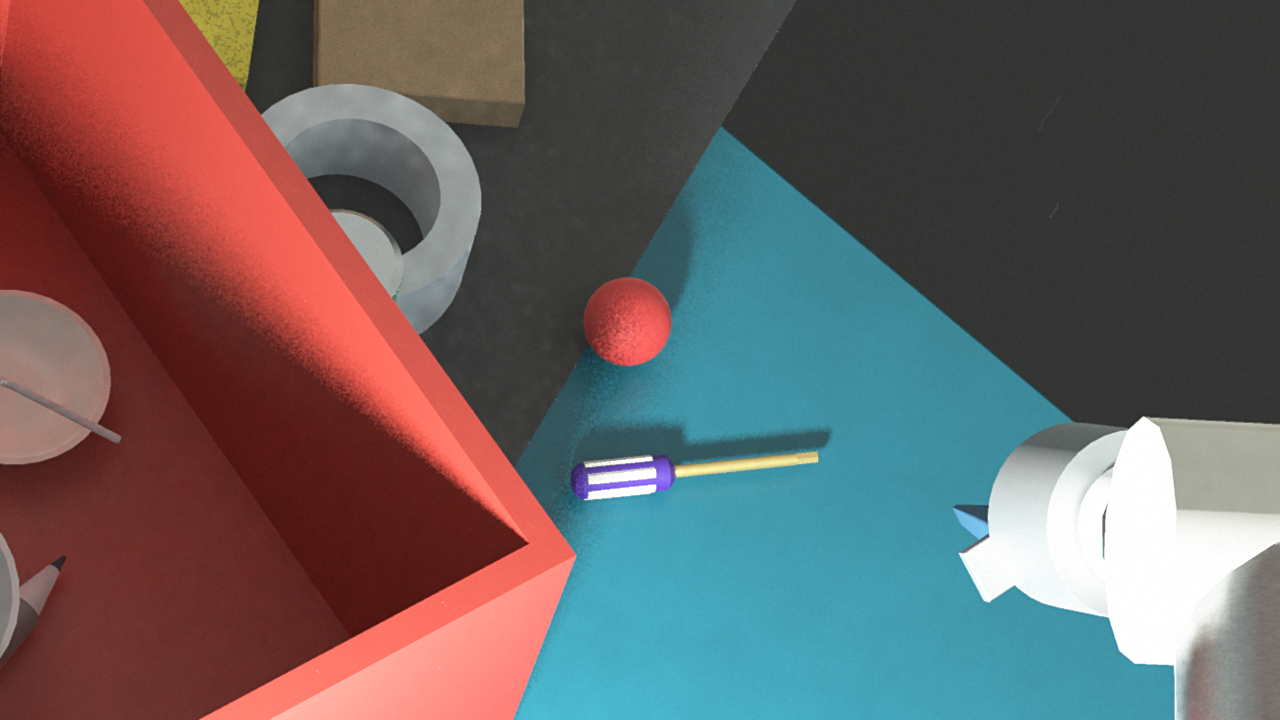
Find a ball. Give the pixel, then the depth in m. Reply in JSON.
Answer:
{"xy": [627, 321], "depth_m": 2.144}

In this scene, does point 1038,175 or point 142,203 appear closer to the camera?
point 142,203

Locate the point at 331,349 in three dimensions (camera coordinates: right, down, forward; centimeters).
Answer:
(-12.6, -0.4, 195.4)

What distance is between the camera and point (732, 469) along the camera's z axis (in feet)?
7.051

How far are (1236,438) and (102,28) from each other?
0.535 meters

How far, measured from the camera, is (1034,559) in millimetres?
1903

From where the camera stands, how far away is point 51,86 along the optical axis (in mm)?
2092

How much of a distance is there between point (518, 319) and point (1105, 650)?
30.5cm

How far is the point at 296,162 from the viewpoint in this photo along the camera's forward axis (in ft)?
7.125

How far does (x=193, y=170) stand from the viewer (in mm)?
1995

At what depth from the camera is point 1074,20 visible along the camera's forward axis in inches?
127.77

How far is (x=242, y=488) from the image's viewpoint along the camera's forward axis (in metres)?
2.105

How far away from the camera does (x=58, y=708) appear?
203.6 cm

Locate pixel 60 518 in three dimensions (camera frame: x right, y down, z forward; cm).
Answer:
(-25.2, 6.9, 208.1)

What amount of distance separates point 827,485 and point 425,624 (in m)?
0.366

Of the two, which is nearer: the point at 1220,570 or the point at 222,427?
the point at 1220,570

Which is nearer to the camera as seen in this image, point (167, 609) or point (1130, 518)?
point (1130, 518)

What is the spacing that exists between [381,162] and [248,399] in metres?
0.173
